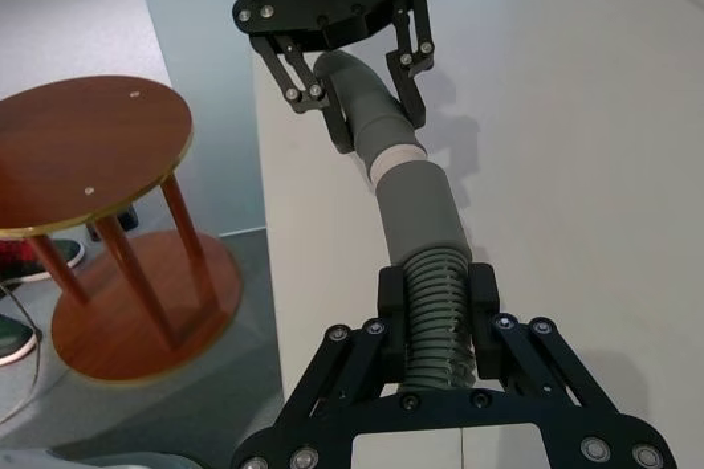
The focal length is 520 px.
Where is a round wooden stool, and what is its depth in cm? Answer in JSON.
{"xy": [82, 147], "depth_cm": 83.6}
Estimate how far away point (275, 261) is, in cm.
30.5
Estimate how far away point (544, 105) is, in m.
0.449
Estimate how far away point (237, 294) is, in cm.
113.8
